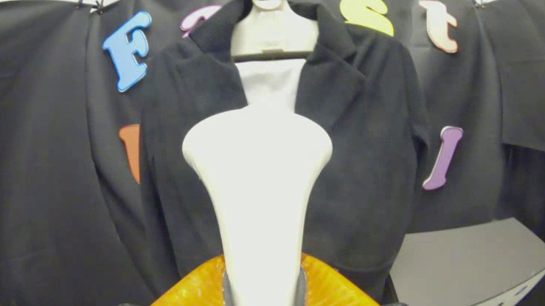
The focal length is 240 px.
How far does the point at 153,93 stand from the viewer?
0.302 m

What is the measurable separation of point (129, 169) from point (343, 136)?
870mm

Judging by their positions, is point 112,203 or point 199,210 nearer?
point 199,210

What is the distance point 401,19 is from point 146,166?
3.204 feet

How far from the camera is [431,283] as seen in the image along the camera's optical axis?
306 millimetres

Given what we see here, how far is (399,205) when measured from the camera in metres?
0.289

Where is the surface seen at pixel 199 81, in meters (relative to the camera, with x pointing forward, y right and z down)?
(0.280, -0.092, -0.105)

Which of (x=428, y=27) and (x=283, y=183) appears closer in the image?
(x=283, y=183)

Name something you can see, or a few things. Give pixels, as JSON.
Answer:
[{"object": "white hanger", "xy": [272, 29]}]

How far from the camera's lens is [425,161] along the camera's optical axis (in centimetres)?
29.4

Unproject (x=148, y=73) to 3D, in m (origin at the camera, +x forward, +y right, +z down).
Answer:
(0.307, -0.187, -0.140)

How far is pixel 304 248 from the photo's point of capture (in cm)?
29.0

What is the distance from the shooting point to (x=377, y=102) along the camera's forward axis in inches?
11.07

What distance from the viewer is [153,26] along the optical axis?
0.738 meters

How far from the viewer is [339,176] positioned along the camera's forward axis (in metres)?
0.283

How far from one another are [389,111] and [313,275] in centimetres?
25.9

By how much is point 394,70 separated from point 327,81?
0.112 metres

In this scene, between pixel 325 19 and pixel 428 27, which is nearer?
pixel 325 19
